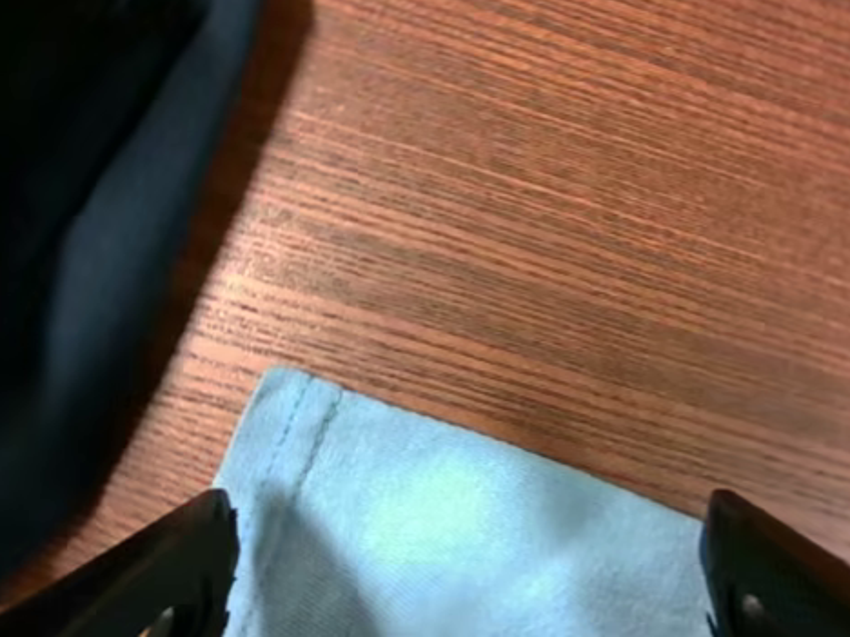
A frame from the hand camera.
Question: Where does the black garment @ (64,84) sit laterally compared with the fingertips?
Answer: 0.068 m left, roughly.

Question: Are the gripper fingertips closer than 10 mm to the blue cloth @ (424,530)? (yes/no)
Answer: No

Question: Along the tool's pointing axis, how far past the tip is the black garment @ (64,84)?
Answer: Approx. 0.033 m.

